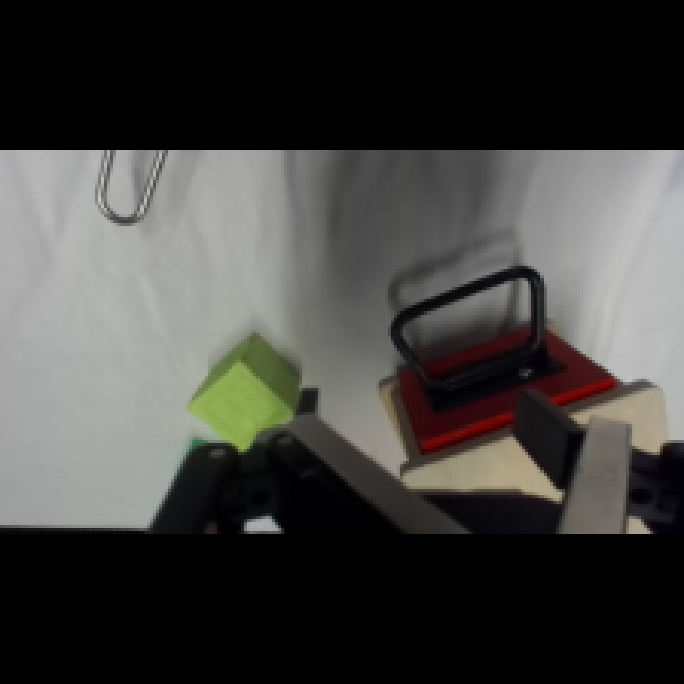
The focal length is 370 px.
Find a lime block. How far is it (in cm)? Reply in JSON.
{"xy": [242, 392], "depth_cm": 26.3}
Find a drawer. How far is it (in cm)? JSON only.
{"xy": [505, 413], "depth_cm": 22.4}
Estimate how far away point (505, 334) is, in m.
0.305
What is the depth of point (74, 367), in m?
0.302
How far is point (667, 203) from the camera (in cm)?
26.9
